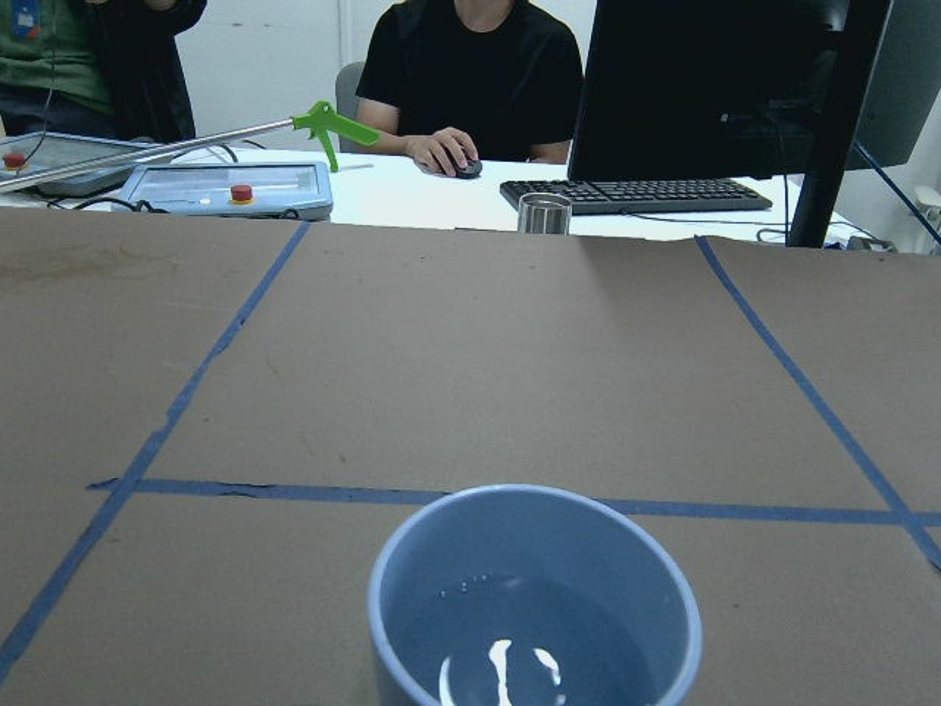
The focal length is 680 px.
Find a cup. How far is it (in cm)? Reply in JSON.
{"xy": [518, 594], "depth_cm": 20.8}
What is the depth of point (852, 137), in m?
0.727
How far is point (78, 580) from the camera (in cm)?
28.7
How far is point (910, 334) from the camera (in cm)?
54.0
